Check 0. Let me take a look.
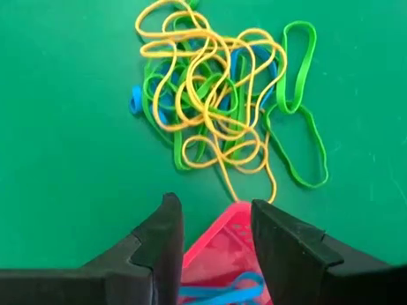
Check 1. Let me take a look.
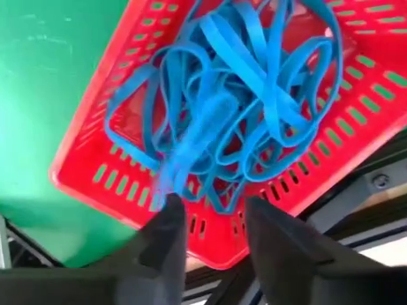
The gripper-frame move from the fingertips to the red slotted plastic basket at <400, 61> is 79 mm to the right, 52 mm up and 33 mm forward.
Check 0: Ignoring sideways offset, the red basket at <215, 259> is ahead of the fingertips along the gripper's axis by 71 mm.
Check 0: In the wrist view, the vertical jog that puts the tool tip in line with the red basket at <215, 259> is 83 mm down.
